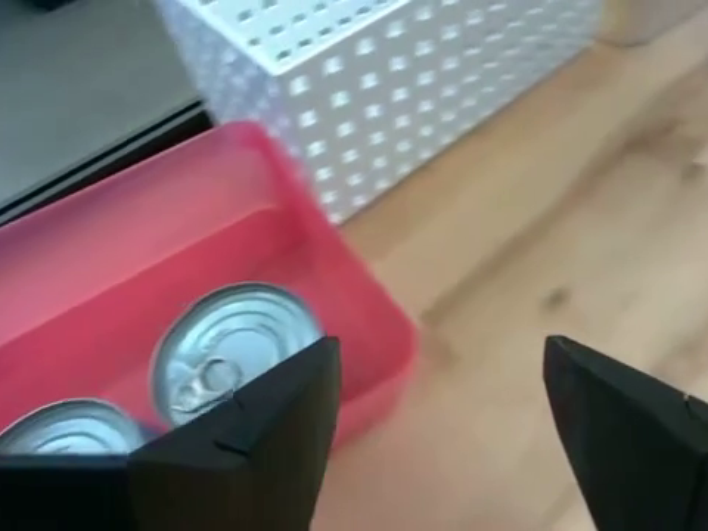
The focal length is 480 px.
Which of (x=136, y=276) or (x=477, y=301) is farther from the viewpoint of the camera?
(x=136, y=276)

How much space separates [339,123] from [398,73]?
0.043 m

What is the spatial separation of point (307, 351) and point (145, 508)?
0.058 metres

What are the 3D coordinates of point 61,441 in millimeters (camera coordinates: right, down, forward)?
(-134, 82, 233)

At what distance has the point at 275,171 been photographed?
0.956ft

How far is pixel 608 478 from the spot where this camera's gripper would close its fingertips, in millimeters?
42

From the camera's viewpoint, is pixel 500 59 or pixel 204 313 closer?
pixel 204 313

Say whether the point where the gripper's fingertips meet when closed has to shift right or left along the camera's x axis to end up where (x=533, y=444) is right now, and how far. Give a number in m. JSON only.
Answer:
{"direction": "right", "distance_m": 0.068}

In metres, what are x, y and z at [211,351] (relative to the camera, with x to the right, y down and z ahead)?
(-0.071, 0.044, 0.248)

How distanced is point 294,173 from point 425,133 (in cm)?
10.0

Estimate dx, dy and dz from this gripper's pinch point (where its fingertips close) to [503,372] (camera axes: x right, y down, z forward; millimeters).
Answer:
(60, 38, 144)

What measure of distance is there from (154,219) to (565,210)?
0.262m

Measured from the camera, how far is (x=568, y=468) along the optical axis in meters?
0.222

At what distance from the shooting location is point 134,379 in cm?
28.2

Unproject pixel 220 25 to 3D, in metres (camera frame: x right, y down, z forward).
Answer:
(-0.064, -0.116, 0.239)

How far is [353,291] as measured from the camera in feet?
0.849

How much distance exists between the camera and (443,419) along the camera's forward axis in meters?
0.244

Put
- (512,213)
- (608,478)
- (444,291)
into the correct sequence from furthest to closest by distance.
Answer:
(512,213), (444,291), (608,478)

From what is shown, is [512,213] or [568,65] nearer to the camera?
[512,213]

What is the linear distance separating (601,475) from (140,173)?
276mm

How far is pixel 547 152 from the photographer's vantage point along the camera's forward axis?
12.95 inches

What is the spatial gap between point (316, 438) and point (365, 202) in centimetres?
24.4

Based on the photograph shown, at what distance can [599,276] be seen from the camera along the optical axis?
0.273 m

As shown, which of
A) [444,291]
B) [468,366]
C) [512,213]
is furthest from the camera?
[512,213]

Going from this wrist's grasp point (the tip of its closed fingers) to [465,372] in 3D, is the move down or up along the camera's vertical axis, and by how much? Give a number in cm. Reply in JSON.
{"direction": "down", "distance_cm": 3.8}

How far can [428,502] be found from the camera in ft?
0.736

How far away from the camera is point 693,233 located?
0.914ft
